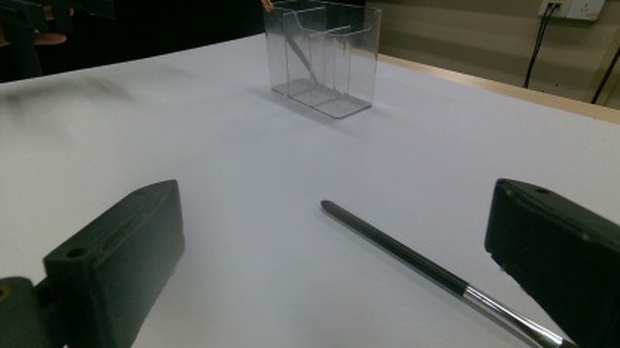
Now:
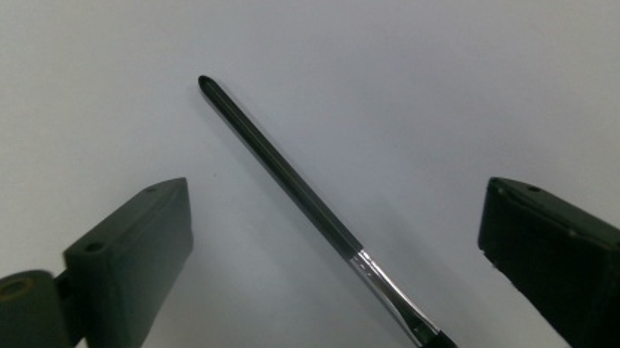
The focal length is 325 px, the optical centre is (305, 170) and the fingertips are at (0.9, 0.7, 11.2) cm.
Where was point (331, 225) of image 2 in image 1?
[439, 272]
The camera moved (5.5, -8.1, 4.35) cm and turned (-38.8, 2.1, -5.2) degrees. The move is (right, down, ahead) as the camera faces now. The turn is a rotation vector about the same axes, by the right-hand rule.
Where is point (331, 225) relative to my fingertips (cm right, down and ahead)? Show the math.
In image 1: (439, 272)
Lens distortion: small
Without the rotation = (439, 272) rotated by (38.8, -2.1, 5.2) degrees = (427, 55)
Parallax in y = 55 − 225 = -170 px
Pixels from centre = 55 − 170 = -115 px
Depth = (focal length × move down − pixels from centre × move ahead) ÷ parallax = (325 × (-8.1) − (-115) × 4.35) ÷ (-170) = (-2632.5 − (-500.25)) ÷ (-170) = -2132.25 ÷ (-170) = 12.5 cm
Right of the camera = (x − centre x) × depth ÷ focal length = (331 − 305) × 12.5 ÷ 325 = 1.0 cm
Down from the camera = (y − centre y) × depth ÷ focal length = (225 − 170) × 12.5 ÷ 325 = 2.1 cm
Offset = (right, down, depth) − fingertips = (1.0, 2.1, 12.5) − (0.9, 0.7, 11.2) = (0.1, 1.4, 1.3) cm
Between the fingers? maybe
